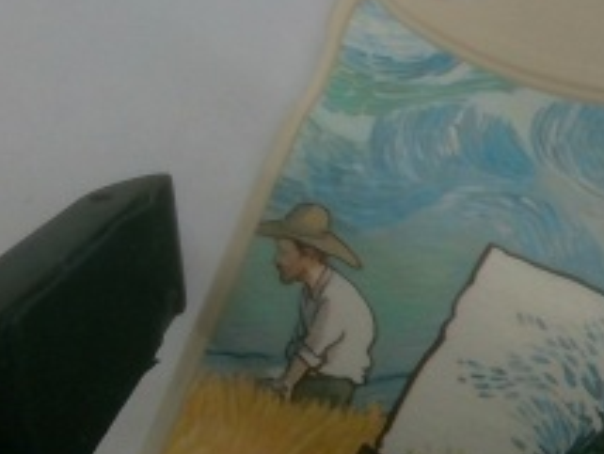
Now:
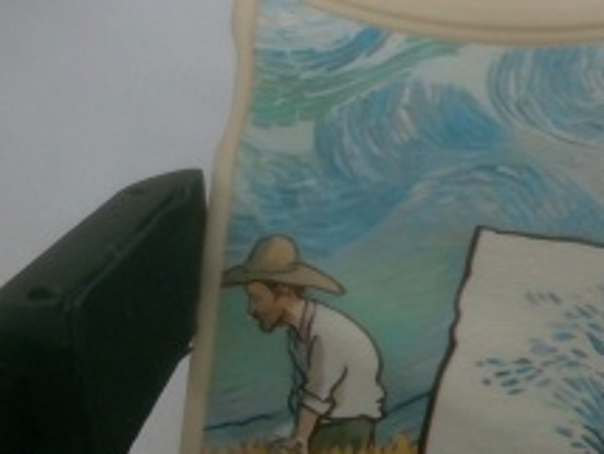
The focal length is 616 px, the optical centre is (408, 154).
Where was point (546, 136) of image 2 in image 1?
moved
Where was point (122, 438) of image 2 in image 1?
on the gripper
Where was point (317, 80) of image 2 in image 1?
moved
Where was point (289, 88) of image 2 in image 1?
moved
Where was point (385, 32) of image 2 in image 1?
moved
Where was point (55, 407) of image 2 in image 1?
on the gripper
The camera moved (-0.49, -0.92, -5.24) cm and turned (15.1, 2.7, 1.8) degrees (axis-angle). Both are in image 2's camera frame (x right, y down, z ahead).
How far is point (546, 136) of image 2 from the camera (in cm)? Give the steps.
Same point in image 1: it moved, so can't triangulate
Depth by eye ≈ 8.0 cm
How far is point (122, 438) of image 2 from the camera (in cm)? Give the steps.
Same point in image 1: it moves with the camera, so can't triangulate
Depth by eye ≈ 6.7 cm
